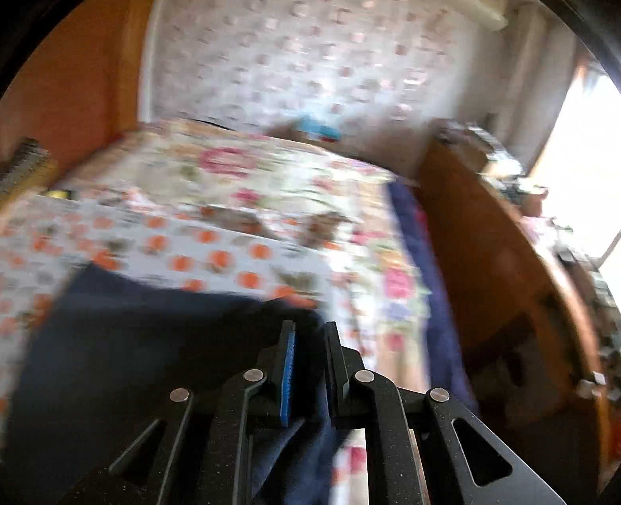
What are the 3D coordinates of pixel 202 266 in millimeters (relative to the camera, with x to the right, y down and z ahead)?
(-113, 14, 243)

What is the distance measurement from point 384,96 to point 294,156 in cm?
98.9

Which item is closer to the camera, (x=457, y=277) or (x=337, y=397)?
(x=337, y=397)

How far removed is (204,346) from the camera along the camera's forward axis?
0.543 feet

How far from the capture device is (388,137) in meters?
1.681

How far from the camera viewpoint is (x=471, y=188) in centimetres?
120.2

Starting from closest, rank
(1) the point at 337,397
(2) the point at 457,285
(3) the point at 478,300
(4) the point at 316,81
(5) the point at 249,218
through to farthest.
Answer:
(1) the point at 337,397, (5) the point at 249,218, (3) the point at 478,300, (2) the point at 457,285, (4) the point at 316,81

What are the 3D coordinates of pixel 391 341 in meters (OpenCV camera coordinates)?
(0.180, 0.196, 0.505)

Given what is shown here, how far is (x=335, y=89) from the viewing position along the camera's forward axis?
1.460 metres

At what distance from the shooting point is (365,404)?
67mm

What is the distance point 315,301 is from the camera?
0.248m

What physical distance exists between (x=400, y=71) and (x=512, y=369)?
1.930m

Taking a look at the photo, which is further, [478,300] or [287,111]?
[287,111]

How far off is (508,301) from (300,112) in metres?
1.735

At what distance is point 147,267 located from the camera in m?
0.224

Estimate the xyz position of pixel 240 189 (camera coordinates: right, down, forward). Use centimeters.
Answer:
(-23.5, -21.2, 79.2)

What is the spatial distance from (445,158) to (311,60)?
1149 millimetres

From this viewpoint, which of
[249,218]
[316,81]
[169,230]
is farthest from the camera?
[316,81]

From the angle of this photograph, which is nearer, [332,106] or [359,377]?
[359,377]

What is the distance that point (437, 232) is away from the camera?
146.9 cm

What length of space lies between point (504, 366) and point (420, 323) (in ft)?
2.660

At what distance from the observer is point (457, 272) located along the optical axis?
122.3cm

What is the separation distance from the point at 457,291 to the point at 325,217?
934mm
